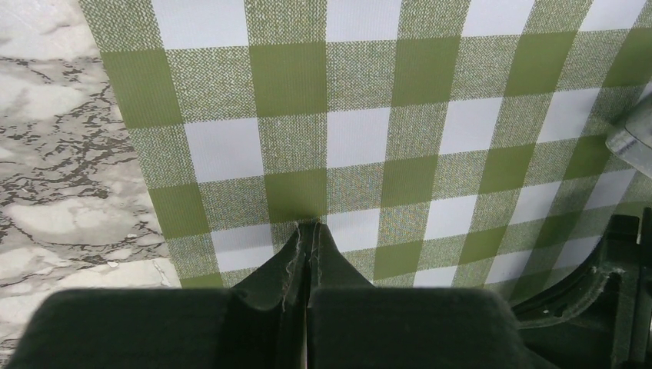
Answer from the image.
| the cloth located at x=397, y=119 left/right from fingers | Right 0.034 m. |
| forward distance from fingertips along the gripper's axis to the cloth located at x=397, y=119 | 0.024 m. |
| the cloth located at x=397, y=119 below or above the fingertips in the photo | Above. |
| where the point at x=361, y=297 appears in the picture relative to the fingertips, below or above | Below. |
